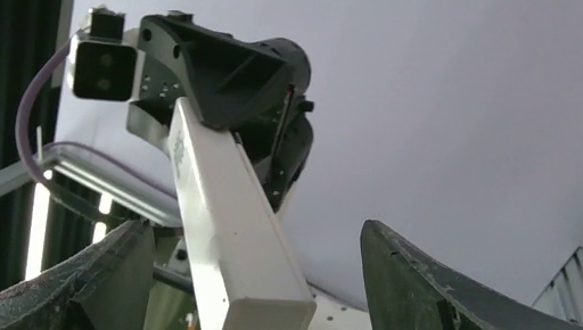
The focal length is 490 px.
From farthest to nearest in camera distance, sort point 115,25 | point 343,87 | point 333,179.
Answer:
point 333,179 > point 343,87 > point 115,25

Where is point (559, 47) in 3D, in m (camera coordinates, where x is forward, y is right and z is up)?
(0.655, 0.351, 0.154)

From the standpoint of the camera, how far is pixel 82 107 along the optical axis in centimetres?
94.7

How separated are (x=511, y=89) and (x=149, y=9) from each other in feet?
1.90

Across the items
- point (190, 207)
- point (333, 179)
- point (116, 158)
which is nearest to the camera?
point (190, 207)

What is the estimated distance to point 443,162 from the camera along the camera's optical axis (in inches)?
30.04

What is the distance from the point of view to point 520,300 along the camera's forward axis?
31.94 inches

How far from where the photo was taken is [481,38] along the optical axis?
0.68 m

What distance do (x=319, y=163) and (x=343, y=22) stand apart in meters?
0.23

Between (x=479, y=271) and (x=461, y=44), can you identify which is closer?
(x=461, y=44)

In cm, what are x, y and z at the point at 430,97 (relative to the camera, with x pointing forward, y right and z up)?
(73.1, 20.4, 9.9)

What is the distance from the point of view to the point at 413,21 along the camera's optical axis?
2.288 ft

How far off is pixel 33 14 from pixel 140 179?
74.83 inches

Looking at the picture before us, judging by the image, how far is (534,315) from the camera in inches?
3.22

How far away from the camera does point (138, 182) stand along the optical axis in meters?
0.96

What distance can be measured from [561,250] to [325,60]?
1.508 ft

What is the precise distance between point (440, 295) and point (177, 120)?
0.18 metres

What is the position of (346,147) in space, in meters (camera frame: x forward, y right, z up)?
(0.801, 0.088, 0.029)

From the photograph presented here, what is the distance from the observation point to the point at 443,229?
0.81 metres

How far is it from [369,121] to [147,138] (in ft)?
1.67

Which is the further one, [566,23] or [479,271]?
[479,271]

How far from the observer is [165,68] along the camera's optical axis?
311 millimetres

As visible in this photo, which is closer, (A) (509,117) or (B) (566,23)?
(B) (566,23)
